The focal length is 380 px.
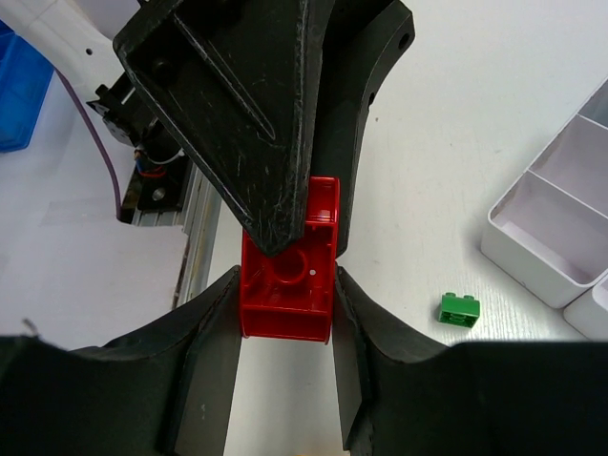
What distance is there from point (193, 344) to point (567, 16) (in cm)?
62.4

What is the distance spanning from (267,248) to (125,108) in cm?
39.8

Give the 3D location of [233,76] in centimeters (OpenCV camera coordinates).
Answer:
(-2.3, -4.9, 12.0)

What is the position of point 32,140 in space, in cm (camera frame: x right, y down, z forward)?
(-50.2, -16.2, 68.8)

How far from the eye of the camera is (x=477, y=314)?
1.034ft

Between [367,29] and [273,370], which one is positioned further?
[273,370]

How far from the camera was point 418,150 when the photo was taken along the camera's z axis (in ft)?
1.497

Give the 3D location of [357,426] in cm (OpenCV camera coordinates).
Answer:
(1.2, 4.4, 8.1)

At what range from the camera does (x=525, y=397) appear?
31mm

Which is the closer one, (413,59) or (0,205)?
(413,59)

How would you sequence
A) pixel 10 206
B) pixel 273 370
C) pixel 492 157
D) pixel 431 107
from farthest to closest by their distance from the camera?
pixel 10 206, pixel 431 107, pixel 492 157, pixel 273 370

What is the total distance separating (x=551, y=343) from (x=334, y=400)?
1.182 ft

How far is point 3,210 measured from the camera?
2.045ft

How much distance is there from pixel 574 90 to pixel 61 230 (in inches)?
28.16

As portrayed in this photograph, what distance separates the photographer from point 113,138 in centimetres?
62.1

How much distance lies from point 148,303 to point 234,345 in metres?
0.387

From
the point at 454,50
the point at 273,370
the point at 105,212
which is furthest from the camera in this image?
the point at 105,212

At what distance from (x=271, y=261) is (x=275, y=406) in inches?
11.43

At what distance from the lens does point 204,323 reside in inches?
3.50

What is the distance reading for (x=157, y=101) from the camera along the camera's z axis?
12.0 centimetres

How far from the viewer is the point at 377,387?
0.060 meters

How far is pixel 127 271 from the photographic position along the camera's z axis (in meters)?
0.491
